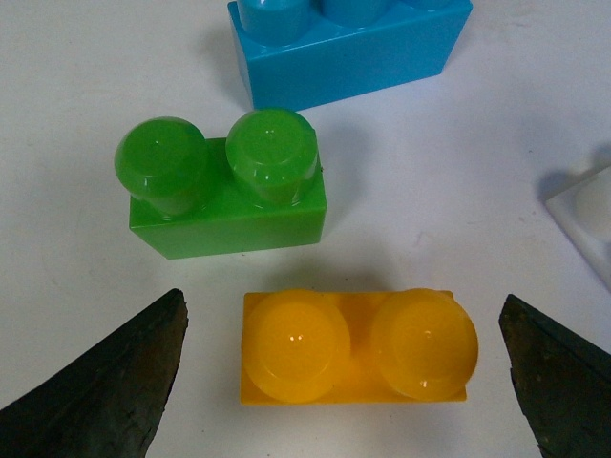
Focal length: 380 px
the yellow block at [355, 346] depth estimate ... 10.0 cm
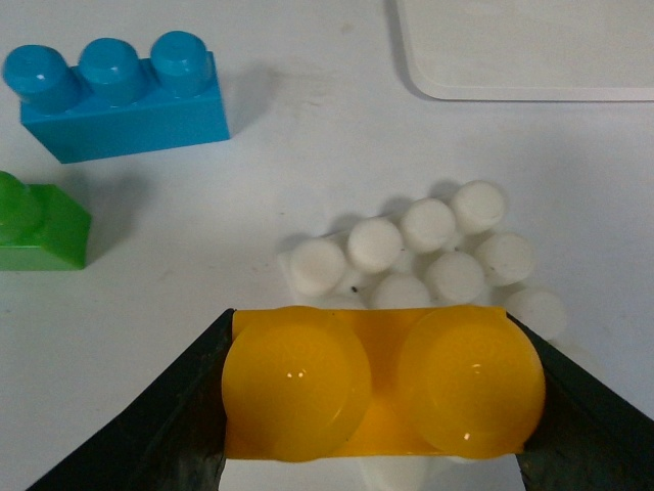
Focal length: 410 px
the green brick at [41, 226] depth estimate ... 17.4 cm
